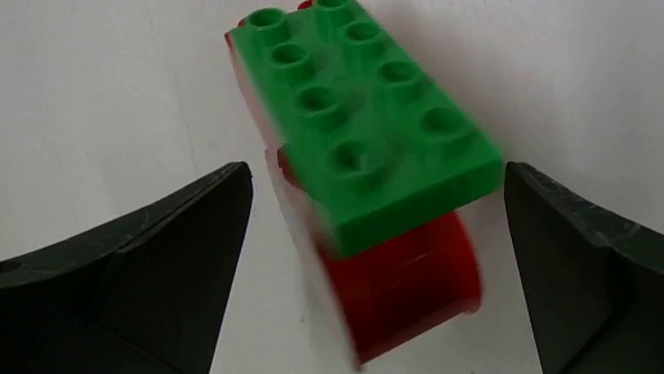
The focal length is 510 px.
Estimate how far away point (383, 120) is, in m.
0.099
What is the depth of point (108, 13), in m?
0.171
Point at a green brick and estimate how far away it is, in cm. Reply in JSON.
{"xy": [386, 154], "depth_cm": 9.5}
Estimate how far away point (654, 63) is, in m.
0.133
